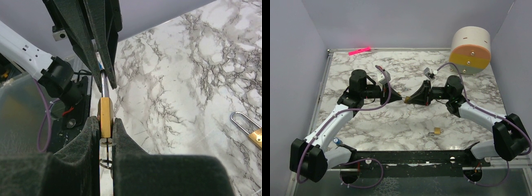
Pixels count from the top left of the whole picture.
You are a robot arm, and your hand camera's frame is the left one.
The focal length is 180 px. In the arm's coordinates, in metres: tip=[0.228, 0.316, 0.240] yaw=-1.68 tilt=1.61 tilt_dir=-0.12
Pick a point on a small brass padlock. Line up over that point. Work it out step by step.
Small brass padlock: at (105, 114)
Going straight down, the gripper lands at: (108, 120)
Error right in the picture: about 0.007 m
Error up in the picture: about -0.008 m (measured in the arm's xy plane; from this camera angle, the point appears above the landing spot)
Picture right, in the arm's axes = (cos(yaw), sin(yaw)) = (cos(-1.68), sin(-1.68)) = (-0.109, -0.994)
Picture up, in the arm's axes = (-sin(yaw), cos(yaw)) = (0.994, -0.109)
Move = error right * picture right + error up * picture up = 0.007 * (-0.109, -0.994) + (-0.008) * (0.994, -0.109) = (-0.009, -0.006) m
New position = tip + move = (0.228, 0.316) + (-0.009, -0.006) = (0.219, 0.310) m
Length of the move = sqrt((-0.009)^2 + (-0.006)^2) = 0.011 m
Lined up before the move (within 0.02 m)? 0.011 < 0.02, so yes
